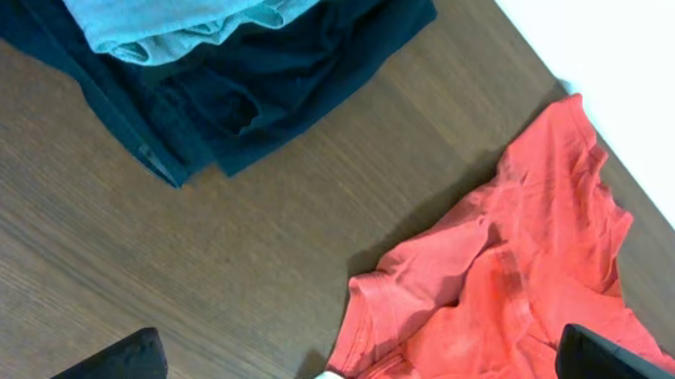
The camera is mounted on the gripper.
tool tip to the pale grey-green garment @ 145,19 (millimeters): 216
